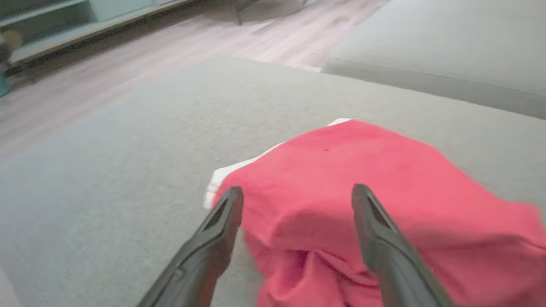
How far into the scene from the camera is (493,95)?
0.46m

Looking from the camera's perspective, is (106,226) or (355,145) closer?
(355,145)

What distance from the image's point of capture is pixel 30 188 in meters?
0.35

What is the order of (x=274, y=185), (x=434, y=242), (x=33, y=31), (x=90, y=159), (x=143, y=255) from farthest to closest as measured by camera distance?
1. (x=33, y=31)
2. (x=90, y=159)
3. (x=143, y=255)
4. (x=274, y=185)
5. (x=434, y=242)

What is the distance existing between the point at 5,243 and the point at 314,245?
359 millimetres

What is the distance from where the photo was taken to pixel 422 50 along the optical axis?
55.0cm

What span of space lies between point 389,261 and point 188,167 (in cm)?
27.4

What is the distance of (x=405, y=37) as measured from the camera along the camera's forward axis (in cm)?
59.5

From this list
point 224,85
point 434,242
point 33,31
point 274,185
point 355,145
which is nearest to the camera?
point 434,242

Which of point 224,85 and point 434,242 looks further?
point 224,85

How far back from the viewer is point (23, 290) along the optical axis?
0.849 ft

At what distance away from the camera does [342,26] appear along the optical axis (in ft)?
6.12

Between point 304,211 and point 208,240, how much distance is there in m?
0.08

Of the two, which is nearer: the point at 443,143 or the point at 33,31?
the point at 443,143

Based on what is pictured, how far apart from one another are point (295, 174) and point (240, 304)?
105mm

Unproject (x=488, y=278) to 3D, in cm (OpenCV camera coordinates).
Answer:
(10.4, 6.0, 11.6)

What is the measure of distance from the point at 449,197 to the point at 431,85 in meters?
0.44

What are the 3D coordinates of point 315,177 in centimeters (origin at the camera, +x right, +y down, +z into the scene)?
(2.9, 1.6, 18.1)

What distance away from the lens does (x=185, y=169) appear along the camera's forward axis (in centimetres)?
31.0

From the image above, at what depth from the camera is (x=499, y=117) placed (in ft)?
1.03

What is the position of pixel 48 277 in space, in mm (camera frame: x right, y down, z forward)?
(-215, 118, 257)

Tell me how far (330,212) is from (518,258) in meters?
0.09

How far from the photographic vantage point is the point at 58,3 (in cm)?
170.0
